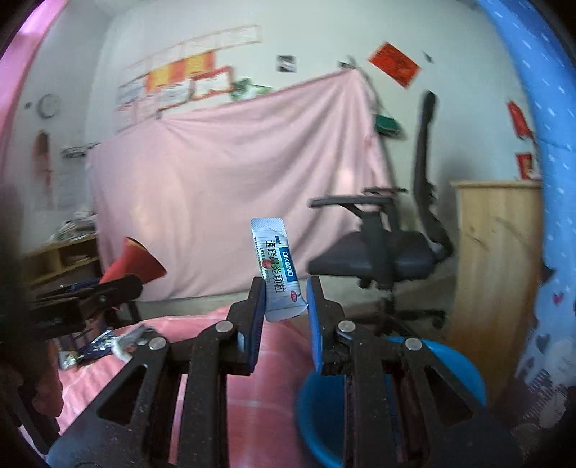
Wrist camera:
- which of point [122, 122] and point [289, 327] does the camera see from farther away
= point [122, 122]
- Tell me the distance from the viewpoint to point [156, 77]. Answer in mm. Just the number.
= 1100
- Give me the depth of point [303, 63]. Answer in mm. Just the number.
= 1098
- Give me the depth of point [110, 261]. Answer in mm. Just the number.
= 1083
- How much distance separates the camera from point [304, 129] (mm)? Just the number.
= 1121
- What's the depth of point [329, 162] in this frame (mm)? Just the number.
= 1132
